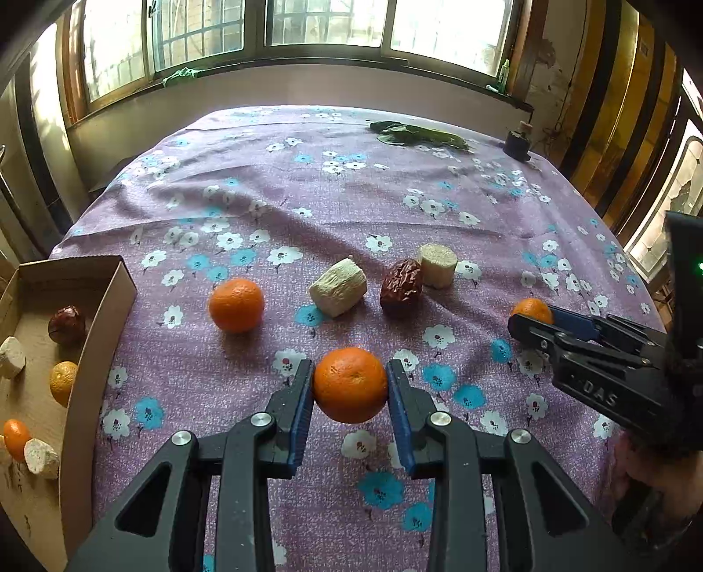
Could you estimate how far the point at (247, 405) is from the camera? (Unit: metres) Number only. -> 0.139
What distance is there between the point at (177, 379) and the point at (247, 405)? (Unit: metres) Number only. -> 0.053
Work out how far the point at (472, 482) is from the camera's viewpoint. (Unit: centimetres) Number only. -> 5.1
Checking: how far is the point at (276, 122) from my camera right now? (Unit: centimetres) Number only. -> 43.9
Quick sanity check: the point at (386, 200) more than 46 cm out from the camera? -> no
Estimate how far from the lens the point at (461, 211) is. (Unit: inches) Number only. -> 11.1
